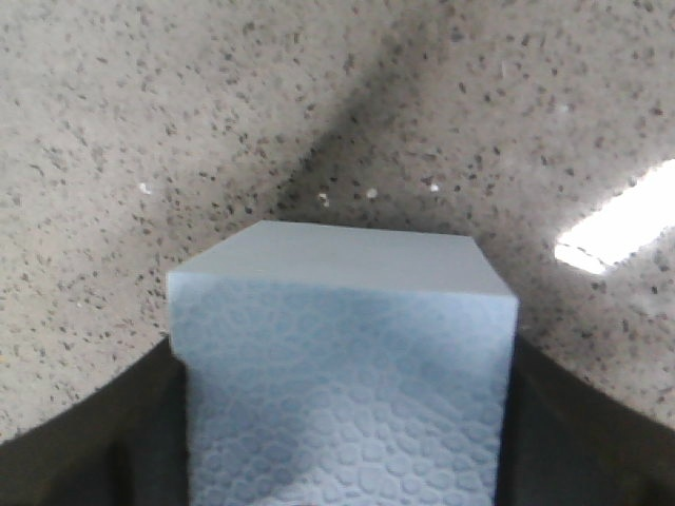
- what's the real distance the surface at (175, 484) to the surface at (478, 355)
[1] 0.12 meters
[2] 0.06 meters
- [2] 0.06 meters
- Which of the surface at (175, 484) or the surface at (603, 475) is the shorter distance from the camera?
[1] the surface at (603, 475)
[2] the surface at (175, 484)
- [1] the surface at (603, 475)
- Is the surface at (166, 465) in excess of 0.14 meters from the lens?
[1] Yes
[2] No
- [2] No
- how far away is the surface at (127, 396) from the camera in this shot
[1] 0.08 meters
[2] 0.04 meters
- [1] 0.08 meters
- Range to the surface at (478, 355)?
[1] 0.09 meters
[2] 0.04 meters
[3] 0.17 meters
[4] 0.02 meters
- [1] 0.09 meters
